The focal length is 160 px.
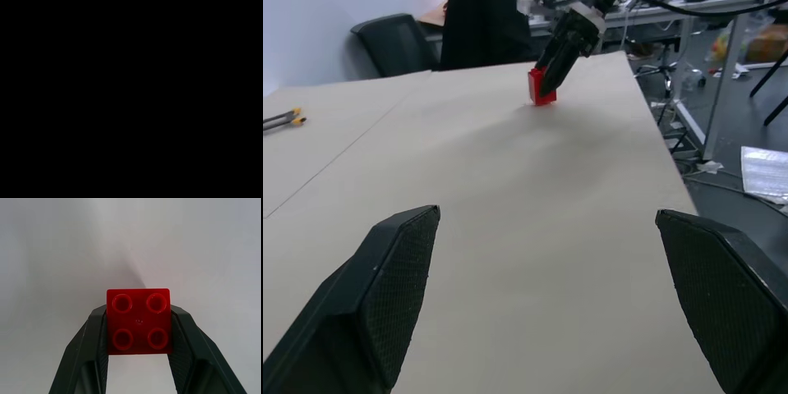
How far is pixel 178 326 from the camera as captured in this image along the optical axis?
69 mm

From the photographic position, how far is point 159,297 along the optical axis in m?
0.079

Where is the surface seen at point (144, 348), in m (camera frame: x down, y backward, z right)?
(0.025, -0.076, 0.008)

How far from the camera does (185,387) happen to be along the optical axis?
0.209 ft

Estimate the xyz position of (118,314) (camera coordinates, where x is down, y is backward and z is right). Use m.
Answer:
(0.009, -0.078, -0.005)

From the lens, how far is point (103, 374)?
0.207 ft

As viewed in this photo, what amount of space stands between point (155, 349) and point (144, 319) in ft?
0.048

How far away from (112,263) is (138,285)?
0.089 feet

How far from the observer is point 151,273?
0.124 metres

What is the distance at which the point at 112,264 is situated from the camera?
0.124 m

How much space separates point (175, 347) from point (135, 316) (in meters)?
0.023

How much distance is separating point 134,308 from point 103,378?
1.31 inches

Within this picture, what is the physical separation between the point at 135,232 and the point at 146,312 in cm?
7.9

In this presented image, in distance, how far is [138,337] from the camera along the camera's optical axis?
77mm

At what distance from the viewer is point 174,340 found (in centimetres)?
7.4

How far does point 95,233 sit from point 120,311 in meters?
0.080

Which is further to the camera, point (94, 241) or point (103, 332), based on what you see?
point (94, 241)

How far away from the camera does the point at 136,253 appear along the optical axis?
12.6 cm

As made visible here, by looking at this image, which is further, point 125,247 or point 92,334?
point 125,247

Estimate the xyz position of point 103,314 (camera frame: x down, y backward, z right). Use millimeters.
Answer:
(9, -78, -12)

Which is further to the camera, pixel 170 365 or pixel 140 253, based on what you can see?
pixel 140 253
